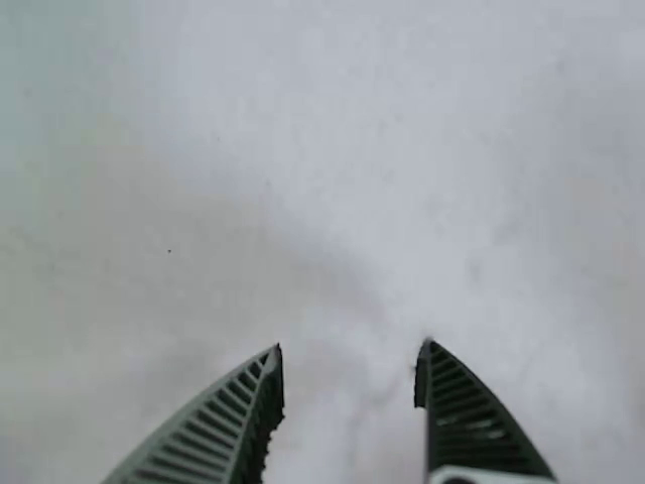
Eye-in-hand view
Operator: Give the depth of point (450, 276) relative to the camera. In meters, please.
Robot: 0.148
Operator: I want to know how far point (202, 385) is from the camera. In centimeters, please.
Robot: 14.4
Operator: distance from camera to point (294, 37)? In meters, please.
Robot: 0.145
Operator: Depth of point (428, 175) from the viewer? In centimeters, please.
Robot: 14.7
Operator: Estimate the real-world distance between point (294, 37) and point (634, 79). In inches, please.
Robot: 4.5
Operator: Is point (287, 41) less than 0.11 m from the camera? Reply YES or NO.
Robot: NO
